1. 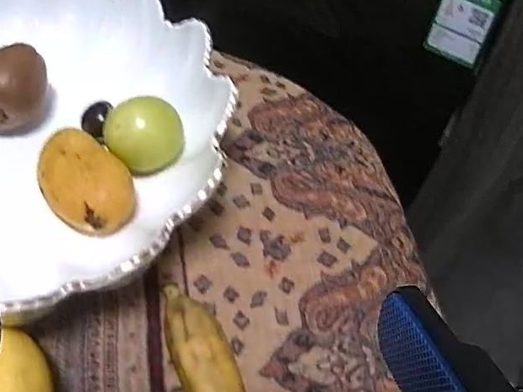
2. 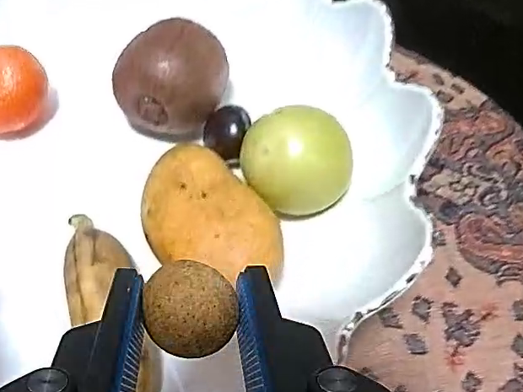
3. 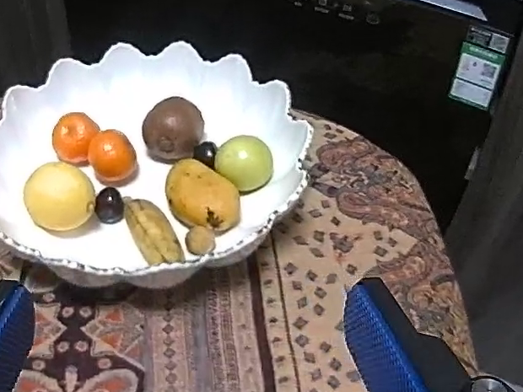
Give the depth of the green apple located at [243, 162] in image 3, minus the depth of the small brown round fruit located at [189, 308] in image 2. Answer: 31.8 cm.
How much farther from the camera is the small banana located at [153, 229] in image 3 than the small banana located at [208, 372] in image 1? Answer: 14.7 cm.
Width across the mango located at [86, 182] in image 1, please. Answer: 4.9 cm.
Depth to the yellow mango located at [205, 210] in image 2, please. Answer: 20.1 cm.
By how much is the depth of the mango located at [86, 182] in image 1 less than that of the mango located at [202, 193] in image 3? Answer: 11.6 cm.
